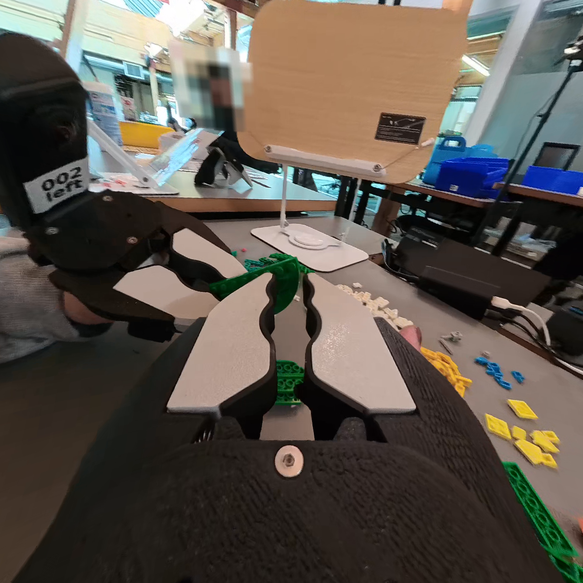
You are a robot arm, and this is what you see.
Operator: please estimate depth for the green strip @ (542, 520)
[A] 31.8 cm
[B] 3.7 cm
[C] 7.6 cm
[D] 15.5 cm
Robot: D
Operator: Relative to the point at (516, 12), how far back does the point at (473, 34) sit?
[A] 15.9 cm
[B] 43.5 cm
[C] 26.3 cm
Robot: B
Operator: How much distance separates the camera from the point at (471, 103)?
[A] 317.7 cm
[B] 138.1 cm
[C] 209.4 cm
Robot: A
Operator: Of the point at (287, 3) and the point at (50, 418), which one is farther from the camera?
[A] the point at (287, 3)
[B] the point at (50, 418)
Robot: A
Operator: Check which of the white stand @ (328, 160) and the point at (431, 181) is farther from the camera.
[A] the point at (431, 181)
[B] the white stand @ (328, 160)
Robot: A
